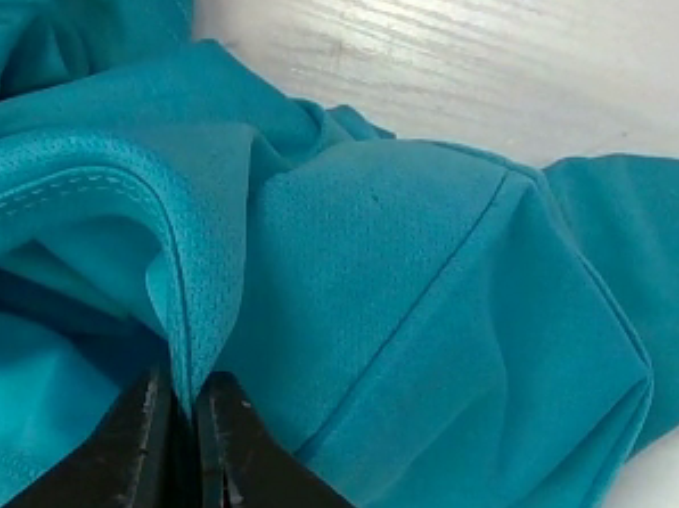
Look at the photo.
What is the distance between the camera and the collar at (187, 386)? Use a full sentence. Answer: Looking through the camera, the collar at (187, 386) is about 0.132 m away.
Which of the two, the spot at pixel (440, 329) or the spot at pixel (178, 55), is further from the camera? Use a full sentence. Answer: Of the spot at pixel (440, 329) and the spot at pixel (178, 55), the more remote from the camera is the spot at pixel (178, 55).
Measure how far the spot at pixel (28, 315) and the collar at (187, 386) are from each other. Use a full sentence. Answer: The direct distance between the spot at pixel (28, 315) and the collar at (187, 386) works out to 0.075 m.
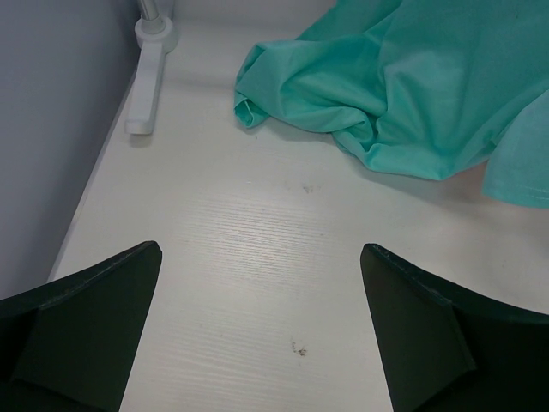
What is the distance between the camera and the mint garment at (403, 86)? Use a full sentence. Answer: Looking through the camera, the mint garment at (403, 86) is about 0.384 m away.
Measure how far the spot at pixel (545, 269) and the mint garment at (403, 86) are from each other. Use a full sentence. Answer: The direct distance between the spot at pixel (545, 269) and the mint garment at (403, 86) works out to 0.261 m.
